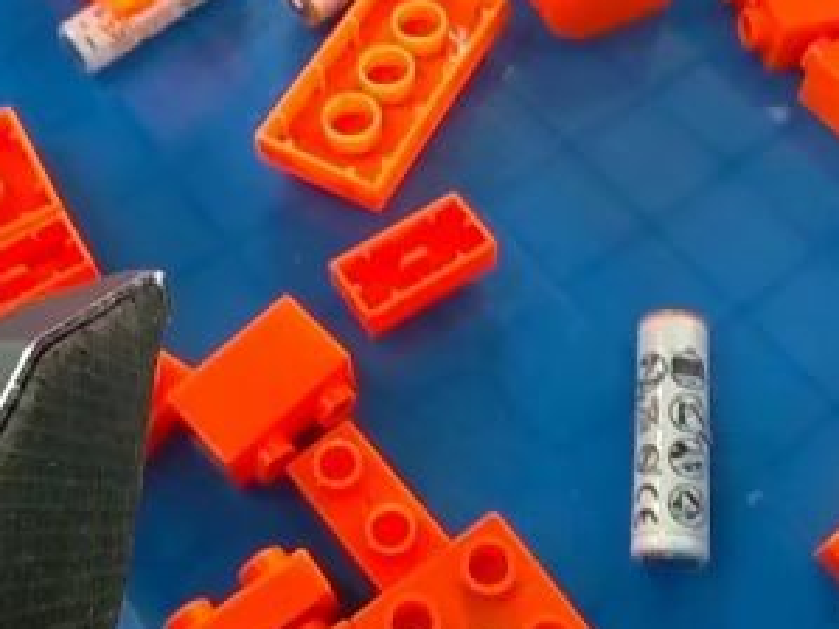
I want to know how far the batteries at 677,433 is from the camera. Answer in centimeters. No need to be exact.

19 cm

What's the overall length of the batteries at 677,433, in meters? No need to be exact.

0.05 m

